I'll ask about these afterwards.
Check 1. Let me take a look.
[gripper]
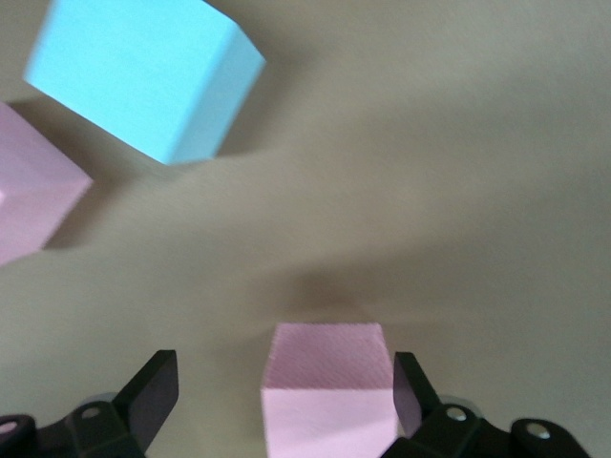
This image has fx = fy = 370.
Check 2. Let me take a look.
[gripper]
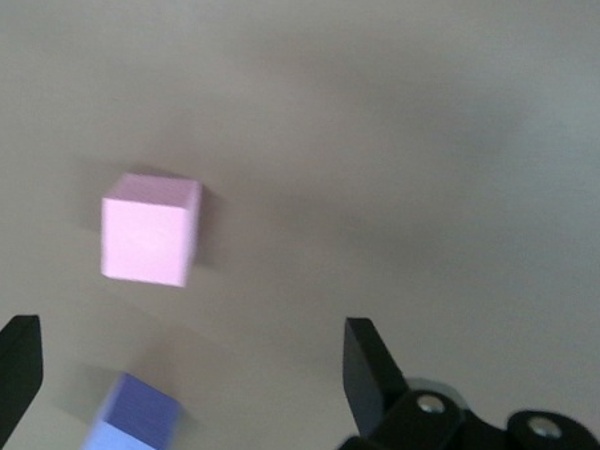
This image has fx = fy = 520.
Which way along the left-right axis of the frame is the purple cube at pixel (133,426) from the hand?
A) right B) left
B

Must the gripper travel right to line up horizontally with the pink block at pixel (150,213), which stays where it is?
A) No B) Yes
A

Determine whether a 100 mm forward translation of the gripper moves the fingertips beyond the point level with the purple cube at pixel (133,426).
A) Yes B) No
B

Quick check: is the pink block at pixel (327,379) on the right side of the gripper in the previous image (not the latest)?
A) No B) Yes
B

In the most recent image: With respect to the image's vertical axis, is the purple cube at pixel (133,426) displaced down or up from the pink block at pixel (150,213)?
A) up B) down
B

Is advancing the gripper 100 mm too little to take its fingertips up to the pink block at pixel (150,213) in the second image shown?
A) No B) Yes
B

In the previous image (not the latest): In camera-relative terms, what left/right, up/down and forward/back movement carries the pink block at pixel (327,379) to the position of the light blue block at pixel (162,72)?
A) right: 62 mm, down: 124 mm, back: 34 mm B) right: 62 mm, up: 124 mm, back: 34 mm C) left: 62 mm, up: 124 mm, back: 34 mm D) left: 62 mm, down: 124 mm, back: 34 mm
C

